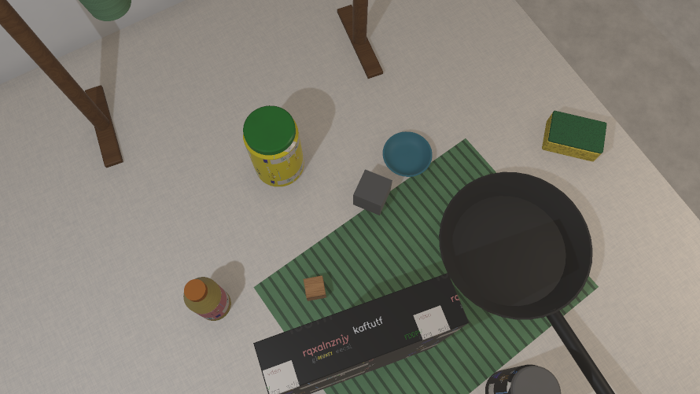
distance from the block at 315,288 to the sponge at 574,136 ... 19.8 in.
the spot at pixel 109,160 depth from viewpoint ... 38.4 in.
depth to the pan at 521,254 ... 36.4 in.
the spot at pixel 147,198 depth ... 37.9 in.
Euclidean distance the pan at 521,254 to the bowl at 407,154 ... 9.9 in.
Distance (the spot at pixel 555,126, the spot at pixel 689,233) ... 11.1 in.
